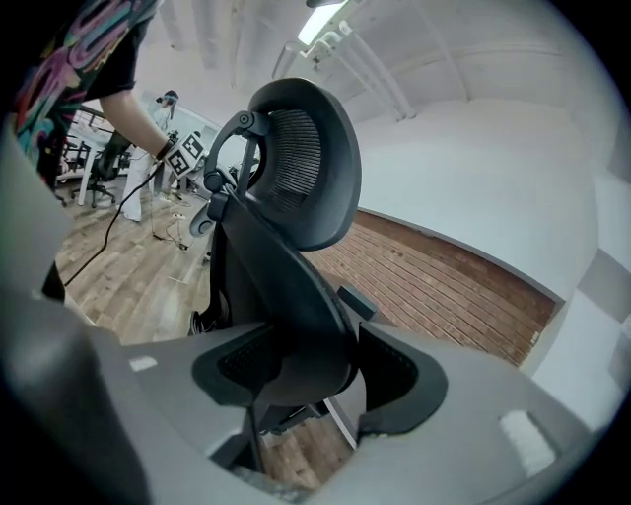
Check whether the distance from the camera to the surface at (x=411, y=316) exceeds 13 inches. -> yes
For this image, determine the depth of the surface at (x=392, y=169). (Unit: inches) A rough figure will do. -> It's about 50 inches away.
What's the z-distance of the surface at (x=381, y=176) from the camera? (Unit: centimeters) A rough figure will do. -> The camera is 135 centimeters from the surface at (x=381, y=176).
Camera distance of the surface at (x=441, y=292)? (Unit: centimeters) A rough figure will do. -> The surface at (x=441, y=292) sits about 75 centimeters away.
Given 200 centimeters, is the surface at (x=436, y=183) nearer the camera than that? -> yes
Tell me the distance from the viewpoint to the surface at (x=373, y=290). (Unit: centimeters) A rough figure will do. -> Somewhere near 114 centimeters.
